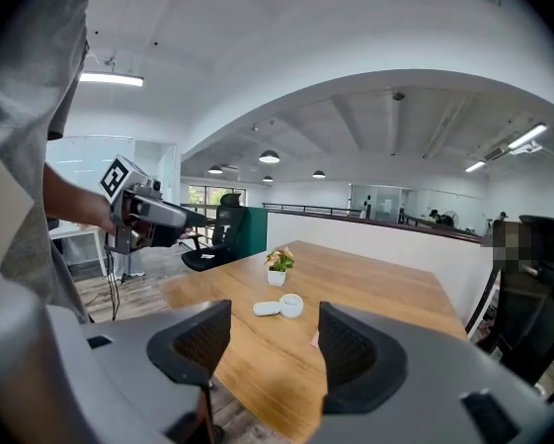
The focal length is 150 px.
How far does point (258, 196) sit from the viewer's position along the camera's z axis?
6.979 metres

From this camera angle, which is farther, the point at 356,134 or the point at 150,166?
the point at 356,134

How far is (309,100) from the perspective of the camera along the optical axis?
4.193ft

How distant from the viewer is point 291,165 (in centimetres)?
695.8

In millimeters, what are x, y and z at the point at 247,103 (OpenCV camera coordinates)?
(-372, -1496, 1591)

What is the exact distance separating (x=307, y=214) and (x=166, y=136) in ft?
11.461

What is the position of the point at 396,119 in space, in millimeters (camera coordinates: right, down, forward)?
(3002, -2641, 2742)

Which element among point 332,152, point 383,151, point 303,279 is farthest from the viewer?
point 332,152

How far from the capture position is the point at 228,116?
1.840 meters

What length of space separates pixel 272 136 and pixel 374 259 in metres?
5.179

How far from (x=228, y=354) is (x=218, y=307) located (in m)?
0.299

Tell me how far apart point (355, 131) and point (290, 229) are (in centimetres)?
479.4

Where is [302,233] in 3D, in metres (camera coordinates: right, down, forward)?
(0.213, 0.098, 1.221)

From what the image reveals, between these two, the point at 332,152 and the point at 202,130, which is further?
the point at 332,152

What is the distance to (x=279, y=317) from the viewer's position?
0.379m

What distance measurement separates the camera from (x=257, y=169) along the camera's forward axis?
646.0 centimetres

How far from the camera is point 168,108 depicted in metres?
2.365

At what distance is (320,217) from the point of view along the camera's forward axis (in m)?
1.119

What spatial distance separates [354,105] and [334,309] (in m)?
4.550

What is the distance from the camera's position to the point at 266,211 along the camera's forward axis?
1483mm

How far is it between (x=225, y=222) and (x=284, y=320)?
156.7 centimetres

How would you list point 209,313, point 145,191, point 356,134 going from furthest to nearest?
point 356,134 > point 145,191 > point 209,313

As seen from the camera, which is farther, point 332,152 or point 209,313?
point 332,152
